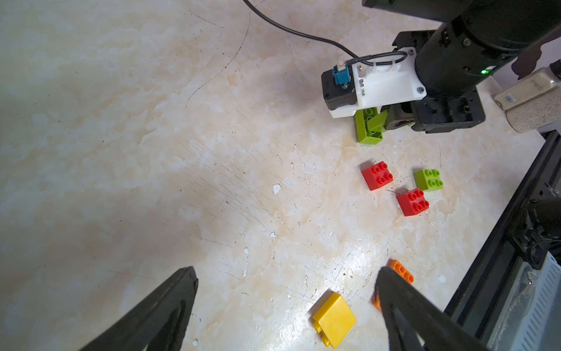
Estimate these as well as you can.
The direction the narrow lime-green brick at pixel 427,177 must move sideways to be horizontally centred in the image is left.
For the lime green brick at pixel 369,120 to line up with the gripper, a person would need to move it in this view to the left.
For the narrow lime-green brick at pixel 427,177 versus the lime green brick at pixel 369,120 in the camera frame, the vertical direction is down.
